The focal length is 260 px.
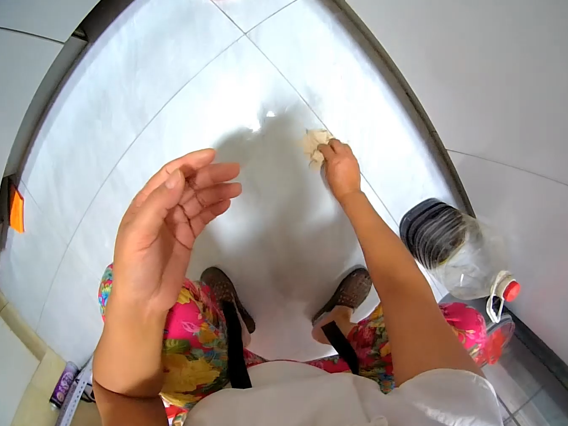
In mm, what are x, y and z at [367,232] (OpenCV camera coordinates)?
(143, 34, 429)

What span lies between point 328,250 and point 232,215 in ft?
0.843

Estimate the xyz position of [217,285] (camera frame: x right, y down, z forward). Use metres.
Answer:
(-0.174, 0.189, 0.644)

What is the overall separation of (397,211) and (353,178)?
0.229 m

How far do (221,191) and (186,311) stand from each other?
20.2cm

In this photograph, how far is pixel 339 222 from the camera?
0.641 m

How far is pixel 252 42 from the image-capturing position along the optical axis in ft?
1.603

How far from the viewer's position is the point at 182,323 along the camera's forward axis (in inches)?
12.44

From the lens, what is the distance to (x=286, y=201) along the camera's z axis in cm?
61.3

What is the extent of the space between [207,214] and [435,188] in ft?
2.113

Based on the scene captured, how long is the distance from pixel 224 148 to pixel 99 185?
1.193ft

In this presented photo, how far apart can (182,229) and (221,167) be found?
0.071 metres

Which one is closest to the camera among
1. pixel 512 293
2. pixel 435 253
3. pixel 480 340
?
pixel 480 340

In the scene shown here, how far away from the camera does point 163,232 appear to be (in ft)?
0.680

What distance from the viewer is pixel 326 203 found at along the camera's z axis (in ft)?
2.042

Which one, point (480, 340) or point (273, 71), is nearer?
point (480, 340)

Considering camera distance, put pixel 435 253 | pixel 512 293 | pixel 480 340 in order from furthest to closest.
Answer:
1. pixel 435 253
2. pixel 512 293
3. pixel 480 340

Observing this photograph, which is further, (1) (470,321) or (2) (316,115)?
(2) (316,115)

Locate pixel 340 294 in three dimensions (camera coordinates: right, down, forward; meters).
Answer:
(0.154, 0.229, 0.687)

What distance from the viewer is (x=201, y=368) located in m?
0.321

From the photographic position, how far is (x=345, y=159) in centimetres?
49.9

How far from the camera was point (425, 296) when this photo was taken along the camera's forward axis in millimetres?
305

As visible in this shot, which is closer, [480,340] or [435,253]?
[480,340]
